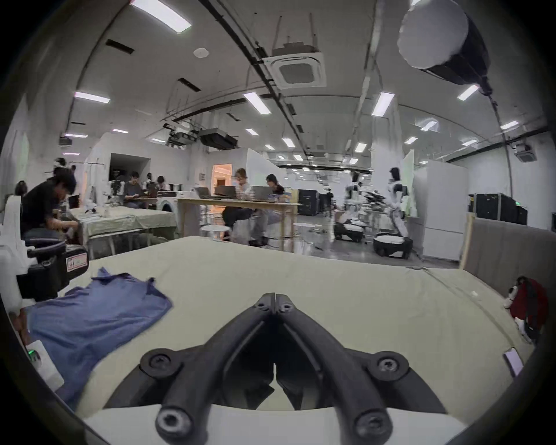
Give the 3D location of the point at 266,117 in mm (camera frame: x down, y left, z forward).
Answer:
(-5005, 568, 6820)

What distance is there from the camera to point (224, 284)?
1.747 ft

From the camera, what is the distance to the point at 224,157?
7.004m

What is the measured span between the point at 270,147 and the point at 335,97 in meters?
4.558

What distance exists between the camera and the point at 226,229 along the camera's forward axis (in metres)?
1.672

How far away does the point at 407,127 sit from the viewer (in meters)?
4.840

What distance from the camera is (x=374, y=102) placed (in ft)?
14.451

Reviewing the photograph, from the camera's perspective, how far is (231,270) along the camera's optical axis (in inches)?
25.96

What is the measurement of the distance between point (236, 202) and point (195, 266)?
125.3cm

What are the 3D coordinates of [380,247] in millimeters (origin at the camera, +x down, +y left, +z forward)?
(409, -1688, 2364)

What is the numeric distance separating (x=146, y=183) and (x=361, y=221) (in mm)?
6680

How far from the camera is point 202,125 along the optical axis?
20.348ft

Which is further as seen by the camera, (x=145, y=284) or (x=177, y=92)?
(x=177, y=92)

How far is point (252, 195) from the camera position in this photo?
2.232m

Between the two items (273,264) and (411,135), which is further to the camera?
(411,135)

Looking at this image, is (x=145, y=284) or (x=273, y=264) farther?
(x=273, y=264)

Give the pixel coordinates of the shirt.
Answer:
(90,312)

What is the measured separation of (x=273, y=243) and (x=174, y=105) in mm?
7170

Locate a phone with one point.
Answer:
[513,363]

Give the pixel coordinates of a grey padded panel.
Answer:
(511, 249)
